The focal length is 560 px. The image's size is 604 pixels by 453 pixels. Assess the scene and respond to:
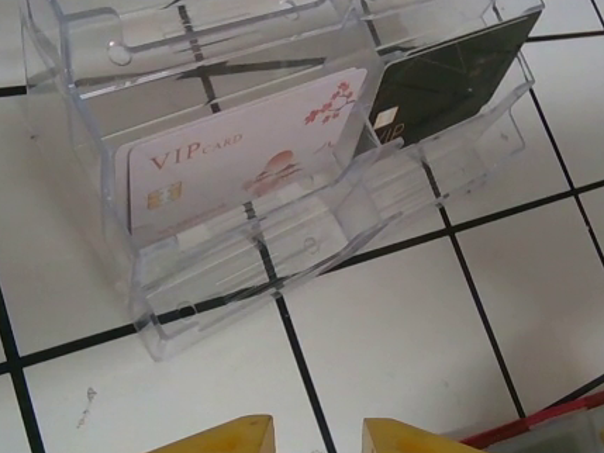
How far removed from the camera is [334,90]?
0.185 m

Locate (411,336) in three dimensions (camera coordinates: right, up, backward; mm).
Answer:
(50, -50, -251)

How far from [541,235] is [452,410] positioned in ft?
0.375

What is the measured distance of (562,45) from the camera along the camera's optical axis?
1.180ft

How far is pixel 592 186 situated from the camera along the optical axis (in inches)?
13.09

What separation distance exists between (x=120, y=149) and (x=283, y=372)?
0.384 ft

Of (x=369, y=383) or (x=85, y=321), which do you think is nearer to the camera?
(x=85, y=321)

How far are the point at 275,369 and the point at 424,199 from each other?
115 millimetres

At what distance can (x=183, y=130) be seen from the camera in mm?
154

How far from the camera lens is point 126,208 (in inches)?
6.55

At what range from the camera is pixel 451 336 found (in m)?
0.259

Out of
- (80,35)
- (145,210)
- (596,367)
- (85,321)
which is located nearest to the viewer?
(145,210)

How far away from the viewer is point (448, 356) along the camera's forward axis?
0.256m

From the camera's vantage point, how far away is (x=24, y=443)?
0.594 feet

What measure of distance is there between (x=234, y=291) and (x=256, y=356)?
2.7 centimetres

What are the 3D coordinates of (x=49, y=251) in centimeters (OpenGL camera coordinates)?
(-9.1, -0.9, -20.2)

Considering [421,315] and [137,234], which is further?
[421,315]

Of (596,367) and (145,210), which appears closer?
(145,210)

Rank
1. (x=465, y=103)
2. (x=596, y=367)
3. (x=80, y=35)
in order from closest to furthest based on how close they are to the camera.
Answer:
(x=80, y=35), (x=465, y=103), (x=596, y=367)

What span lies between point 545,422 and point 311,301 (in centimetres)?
13.0

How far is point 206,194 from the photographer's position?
0.187 meters

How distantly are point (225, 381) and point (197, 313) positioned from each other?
0.094ft

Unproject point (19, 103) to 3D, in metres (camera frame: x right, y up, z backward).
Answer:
(-0.107, 0.047, -0.213)
